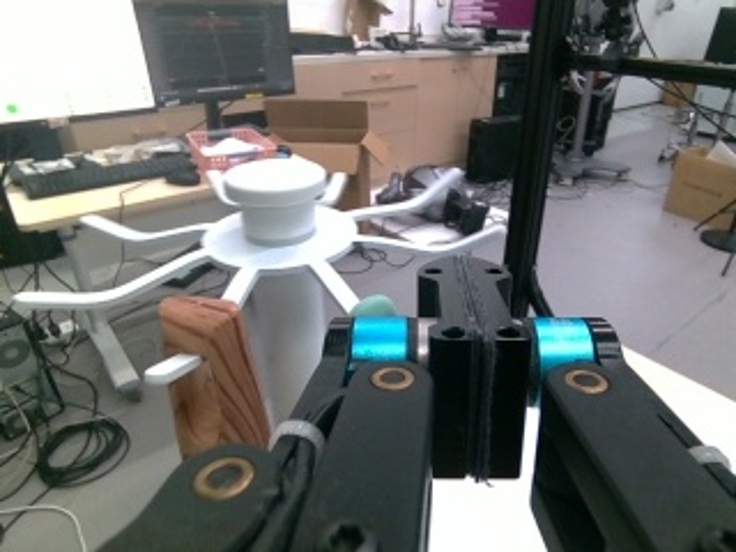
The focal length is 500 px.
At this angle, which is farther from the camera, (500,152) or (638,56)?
(500,152)

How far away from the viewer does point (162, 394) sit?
5.283 ft

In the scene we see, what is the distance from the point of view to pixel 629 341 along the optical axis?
177.6 centimetres

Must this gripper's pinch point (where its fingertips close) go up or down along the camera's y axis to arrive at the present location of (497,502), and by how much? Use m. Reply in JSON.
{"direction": "down", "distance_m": 0.235}

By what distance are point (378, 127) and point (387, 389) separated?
2998 millimetres

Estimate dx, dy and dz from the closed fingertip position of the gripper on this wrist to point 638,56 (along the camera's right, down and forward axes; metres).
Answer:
(0.626, -0.534, 1.022)

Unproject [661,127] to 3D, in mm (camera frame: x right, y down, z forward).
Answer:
(2826, -1432, 4557)

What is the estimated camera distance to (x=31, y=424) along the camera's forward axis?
1.493 metres

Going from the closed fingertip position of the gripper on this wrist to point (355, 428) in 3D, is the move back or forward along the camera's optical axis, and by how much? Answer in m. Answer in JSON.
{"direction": "back", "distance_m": 0.050}

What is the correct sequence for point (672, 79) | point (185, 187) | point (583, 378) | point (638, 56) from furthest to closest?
point (185, 187)
point (638, 56)
point (672, 79)
point (583, 378)

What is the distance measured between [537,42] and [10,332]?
1.579m

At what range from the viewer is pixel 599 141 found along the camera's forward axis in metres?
3.683

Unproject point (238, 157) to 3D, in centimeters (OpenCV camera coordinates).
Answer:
(-36.8, -33.9, 146.5)

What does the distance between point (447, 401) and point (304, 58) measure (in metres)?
2.733

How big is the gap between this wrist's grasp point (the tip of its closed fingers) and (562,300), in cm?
208.0

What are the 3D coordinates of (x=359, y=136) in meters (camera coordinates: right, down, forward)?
(-0.035, -0.684, 2.466)

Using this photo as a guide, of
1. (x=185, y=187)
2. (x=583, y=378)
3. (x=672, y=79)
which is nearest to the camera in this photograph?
(x=583, y=378)

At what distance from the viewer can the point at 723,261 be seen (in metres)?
2.295

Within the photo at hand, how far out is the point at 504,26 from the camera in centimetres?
345.7

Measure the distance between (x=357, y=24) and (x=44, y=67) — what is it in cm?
206.3

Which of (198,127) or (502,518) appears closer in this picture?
(502,518)

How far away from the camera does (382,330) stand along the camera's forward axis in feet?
0.286

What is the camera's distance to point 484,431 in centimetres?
8.4

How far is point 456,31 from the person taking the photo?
11.024 feet

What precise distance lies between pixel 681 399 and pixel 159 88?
63.12 inches

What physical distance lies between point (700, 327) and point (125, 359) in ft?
6.782
